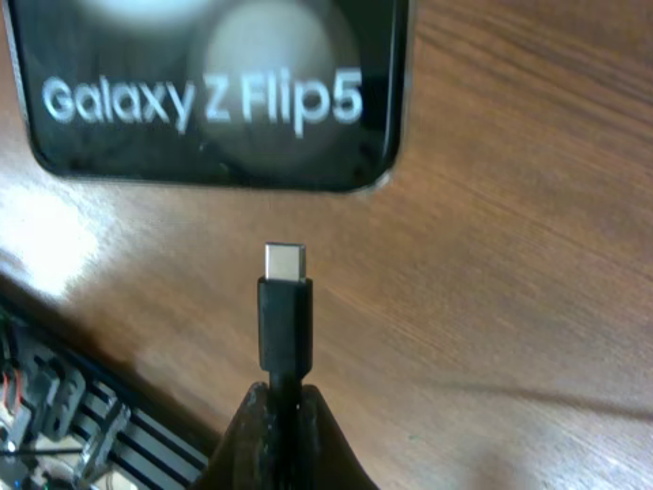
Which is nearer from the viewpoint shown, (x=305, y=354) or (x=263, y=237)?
(x=305, y=354)

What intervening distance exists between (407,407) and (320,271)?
0.111 metres

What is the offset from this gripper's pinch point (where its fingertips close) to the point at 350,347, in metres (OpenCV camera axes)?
(0.024, 0.038, 0.221)

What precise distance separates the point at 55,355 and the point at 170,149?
343 millimetres

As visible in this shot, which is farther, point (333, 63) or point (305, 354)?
point (305, 354)

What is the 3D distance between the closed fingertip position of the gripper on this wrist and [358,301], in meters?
0.220

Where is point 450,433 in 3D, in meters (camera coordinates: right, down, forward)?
(0.083, 0.127, 0.304)

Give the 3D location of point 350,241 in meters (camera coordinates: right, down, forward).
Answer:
(0.016, -0.002, 0.311)

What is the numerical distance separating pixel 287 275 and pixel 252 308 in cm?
25.0

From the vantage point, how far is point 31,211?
369 mm

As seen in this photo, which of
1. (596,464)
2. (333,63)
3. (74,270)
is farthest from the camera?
(74,270)

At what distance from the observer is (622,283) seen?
27.9 cm

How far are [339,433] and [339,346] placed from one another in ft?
0.820

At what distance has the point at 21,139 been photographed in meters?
0.369

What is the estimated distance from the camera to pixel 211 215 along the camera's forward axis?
13.11 inches

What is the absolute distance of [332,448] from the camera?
0.065 m

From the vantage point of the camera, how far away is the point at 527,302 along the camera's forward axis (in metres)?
0.290

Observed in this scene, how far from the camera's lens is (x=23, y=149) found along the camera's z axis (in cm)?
36.8

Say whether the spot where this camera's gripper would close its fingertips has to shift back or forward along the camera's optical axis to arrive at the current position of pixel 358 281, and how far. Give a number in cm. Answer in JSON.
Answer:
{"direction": "forward", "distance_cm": 21.7}

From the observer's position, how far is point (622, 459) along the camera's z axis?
0.284m

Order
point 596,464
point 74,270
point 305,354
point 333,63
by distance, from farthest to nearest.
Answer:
point 74,270, point 596,464, point 305,354, point 333,63

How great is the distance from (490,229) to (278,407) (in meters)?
0.242

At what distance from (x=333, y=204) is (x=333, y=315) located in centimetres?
7.8

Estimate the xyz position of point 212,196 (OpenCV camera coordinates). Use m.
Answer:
(-0.087, -0.037, 0.332)

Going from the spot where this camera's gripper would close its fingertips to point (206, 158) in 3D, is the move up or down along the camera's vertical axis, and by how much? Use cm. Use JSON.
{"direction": "up", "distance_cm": 4.9}

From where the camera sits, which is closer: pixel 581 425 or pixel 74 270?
pixel 581 425

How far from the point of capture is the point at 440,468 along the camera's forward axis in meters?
0.307
